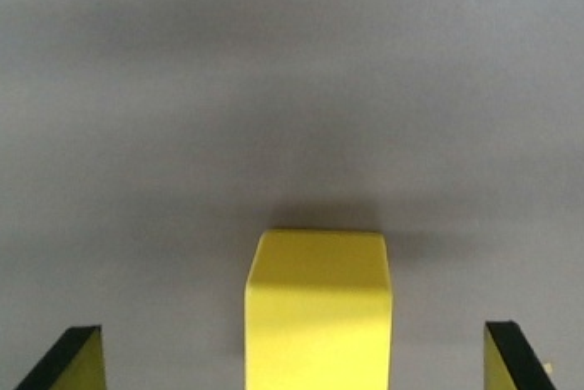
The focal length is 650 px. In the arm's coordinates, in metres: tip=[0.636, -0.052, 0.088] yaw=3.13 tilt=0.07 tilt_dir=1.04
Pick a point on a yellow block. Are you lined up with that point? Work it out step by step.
Yellow block: pixel (320, 288)
Spot straight below the gripper: (315, 210)
Error right in the image ≈ 0.003 m
Error up in the image ≈ -0.011 m
Image right, in the arm's axes = (cos(yaw), sin(yaw)) = (cos(3.13), sin(3.13)) = (-1.000, 0.012)
Image up, in the arm's axes = (-sin(yaw), cos(yaw)) = (-0.012, -1.000)
Move = error right × image right + error up × image up = 0.003 × (-1.000, 0.012) + (-0.011) × (-0.012, -1.000) = (-0.003, 0.011) m
Target = tip + move = (0.636, -0.052) + (-0.003, 0.011) = (0.633, -0.041) m
Length of the move = √((-0.003)² + 0.011²) = 0.011 m
Lined up (within 0.02 m)? 0.011 < 0.02, so yes
